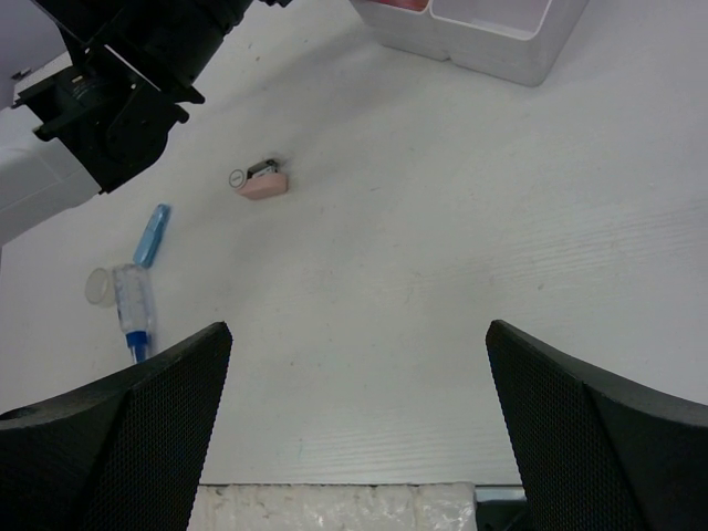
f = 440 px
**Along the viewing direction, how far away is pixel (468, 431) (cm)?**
Maybe 35.8 cm.

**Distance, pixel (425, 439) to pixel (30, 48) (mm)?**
It's about 948 mm.

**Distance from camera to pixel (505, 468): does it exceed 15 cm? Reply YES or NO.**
YES.

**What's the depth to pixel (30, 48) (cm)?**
It's about 78.0 cm away.

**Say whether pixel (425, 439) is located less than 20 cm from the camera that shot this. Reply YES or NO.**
NO.

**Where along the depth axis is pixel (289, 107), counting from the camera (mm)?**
Approximately 500 mm.

